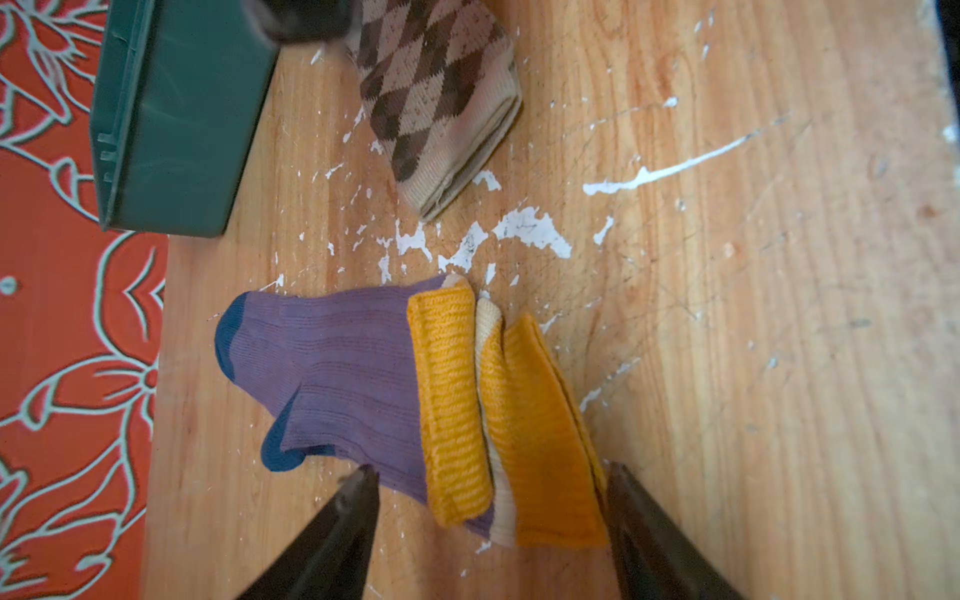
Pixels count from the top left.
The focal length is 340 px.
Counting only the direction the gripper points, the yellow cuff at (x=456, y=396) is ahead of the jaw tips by 1.3 inches.
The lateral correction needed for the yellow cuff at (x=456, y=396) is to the left.
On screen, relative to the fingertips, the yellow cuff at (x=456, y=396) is higher.
